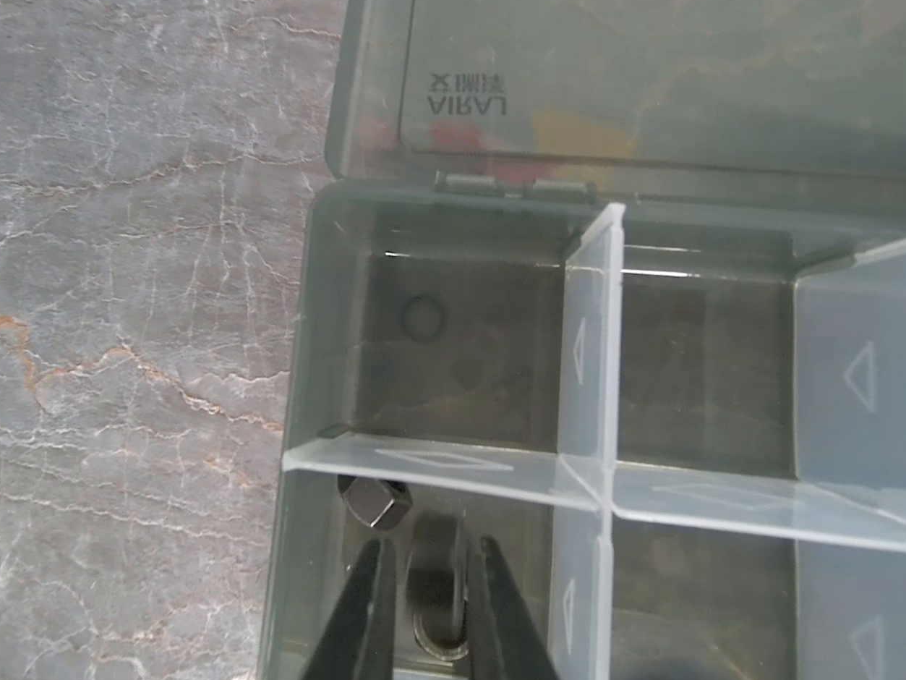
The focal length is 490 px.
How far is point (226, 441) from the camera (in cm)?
17.0
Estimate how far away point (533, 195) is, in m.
0.12
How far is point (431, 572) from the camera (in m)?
0.15
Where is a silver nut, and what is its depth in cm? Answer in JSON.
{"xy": [376, 498], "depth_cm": 13.9}
